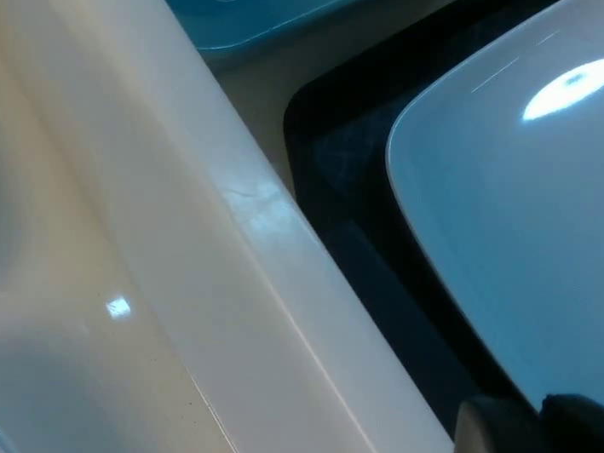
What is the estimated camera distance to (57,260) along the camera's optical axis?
1.056 feet

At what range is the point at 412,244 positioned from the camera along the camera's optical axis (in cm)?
34.8

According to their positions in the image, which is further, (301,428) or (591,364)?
(591,364)

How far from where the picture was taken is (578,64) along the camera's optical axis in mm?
389

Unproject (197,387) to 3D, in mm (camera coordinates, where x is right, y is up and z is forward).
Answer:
(-43, -67, 315)

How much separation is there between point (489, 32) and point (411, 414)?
0.252 meters

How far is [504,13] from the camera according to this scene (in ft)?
1.284

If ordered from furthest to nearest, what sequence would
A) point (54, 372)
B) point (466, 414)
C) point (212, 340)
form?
point (54, 372), point (212, 340), point (466, 414)

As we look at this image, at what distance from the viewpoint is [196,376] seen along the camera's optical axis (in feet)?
1.019

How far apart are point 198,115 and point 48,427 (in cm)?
16.8

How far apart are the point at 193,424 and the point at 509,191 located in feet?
0.581

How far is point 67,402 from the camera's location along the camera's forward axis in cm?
30.4

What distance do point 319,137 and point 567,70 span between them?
0.126m

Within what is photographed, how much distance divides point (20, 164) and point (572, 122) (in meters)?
0.257

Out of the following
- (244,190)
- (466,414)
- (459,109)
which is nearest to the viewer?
(466,414)

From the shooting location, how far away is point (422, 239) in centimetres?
34.8

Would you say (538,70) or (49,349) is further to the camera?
(538,70)

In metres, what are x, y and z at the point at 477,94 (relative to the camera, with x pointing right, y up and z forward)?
(0.082, 0.062, 0.375)

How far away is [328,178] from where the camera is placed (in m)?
0.352

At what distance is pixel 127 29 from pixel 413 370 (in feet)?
0.638

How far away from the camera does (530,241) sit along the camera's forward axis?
358 millimetres

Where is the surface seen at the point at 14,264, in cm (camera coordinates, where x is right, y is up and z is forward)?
(-12.2, -1.6, 31.8)

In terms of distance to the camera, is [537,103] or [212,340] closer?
[212,340]
